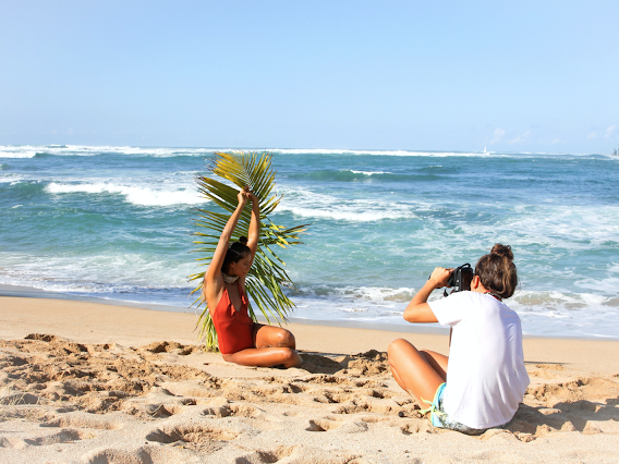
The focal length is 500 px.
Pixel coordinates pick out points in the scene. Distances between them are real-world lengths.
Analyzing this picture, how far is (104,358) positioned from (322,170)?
28.6 meters

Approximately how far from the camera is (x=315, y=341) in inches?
195

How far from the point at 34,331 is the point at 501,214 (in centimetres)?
1318

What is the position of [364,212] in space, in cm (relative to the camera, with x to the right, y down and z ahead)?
(159, -55, 1436)

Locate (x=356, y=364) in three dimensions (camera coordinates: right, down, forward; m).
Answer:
(0.38, 1.06, 3.97)

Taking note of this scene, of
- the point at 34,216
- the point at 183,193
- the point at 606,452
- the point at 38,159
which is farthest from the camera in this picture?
the point at 38,159

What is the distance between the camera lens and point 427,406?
2763 mm

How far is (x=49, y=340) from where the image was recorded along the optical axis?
4.19 m

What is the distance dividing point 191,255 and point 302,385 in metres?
6.25

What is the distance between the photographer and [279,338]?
12.3 ft

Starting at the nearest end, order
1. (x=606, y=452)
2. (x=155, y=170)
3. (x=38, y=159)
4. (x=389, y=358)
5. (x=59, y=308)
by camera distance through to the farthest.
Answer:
(x=606, y=452) < (x=389, y=358) < (x=59, y=308) < (x=155, y=170) < (x=38, y=159)

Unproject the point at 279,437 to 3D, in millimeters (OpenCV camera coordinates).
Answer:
(-142, 979, 2379)

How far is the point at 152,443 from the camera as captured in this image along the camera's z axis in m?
2.19

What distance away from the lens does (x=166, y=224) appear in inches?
501

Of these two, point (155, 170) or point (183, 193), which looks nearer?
point (183, 193)

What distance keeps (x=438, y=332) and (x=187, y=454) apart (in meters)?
4.03

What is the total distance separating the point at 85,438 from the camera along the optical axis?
88.0 inches

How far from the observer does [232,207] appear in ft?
13.6

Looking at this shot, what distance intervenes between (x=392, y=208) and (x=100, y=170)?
817 inches

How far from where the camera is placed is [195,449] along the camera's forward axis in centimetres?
220

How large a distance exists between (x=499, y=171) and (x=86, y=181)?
2667cm

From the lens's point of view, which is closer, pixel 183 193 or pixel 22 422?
pixel 22 422

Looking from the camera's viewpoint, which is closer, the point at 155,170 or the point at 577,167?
the point at 155,170
